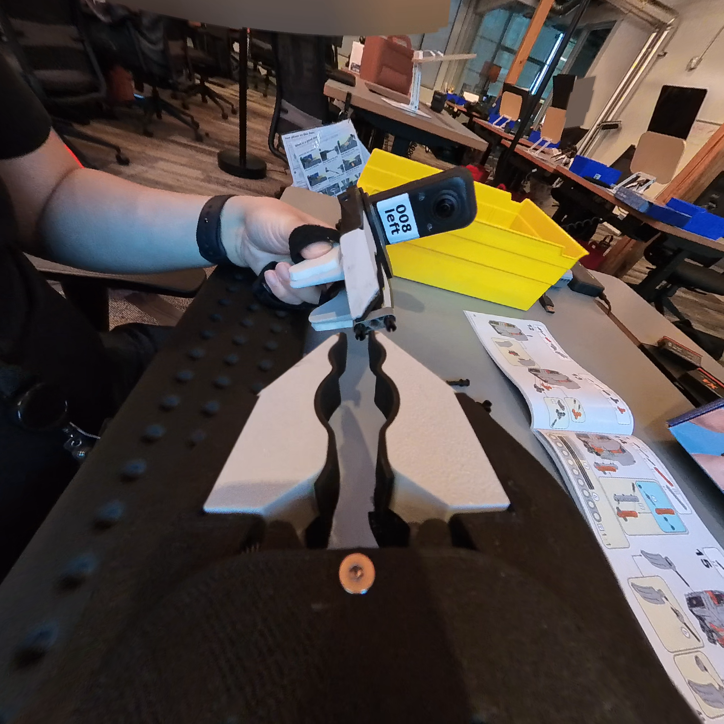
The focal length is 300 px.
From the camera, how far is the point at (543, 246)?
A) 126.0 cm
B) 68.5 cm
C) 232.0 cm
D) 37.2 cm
D

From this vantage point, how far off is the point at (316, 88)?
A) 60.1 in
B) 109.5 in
A

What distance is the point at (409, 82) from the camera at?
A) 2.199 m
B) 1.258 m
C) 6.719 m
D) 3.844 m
A

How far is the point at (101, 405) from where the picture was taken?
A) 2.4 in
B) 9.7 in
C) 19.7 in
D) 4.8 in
B

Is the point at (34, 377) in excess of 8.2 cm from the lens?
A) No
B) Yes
B

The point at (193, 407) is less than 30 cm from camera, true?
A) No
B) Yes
B

